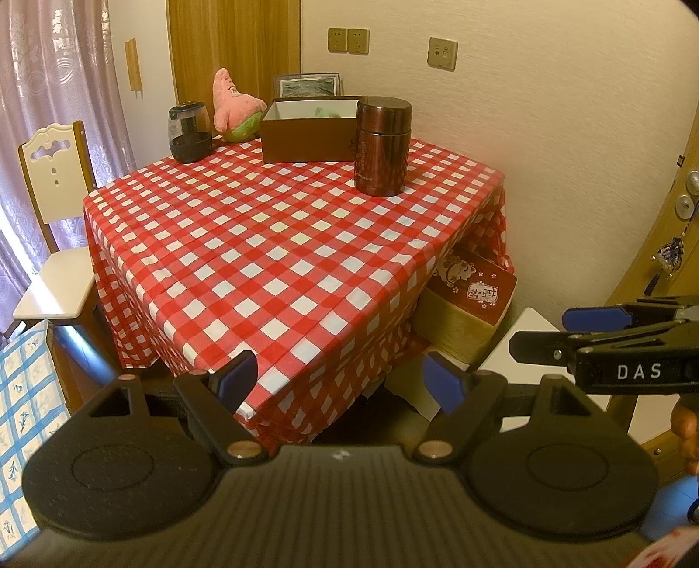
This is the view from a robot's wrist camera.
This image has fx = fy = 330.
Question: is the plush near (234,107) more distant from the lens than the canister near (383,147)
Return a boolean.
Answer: true

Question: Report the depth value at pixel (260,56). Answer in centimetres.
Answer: Roughly 88.6 centimetres.

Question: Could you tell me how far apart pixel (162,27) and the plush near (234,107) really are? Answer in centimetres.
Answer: About 36.6 centimetres, straight-line.

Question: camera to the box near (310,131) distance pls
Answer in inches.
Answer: The camera is 28.3 inches from the box near (310,131).

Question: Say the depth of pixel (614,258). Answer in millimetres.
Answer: The camera is 664 millimetres from pixel (614,258).

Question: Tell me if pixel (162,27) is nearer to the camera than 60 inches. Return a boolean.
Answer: true

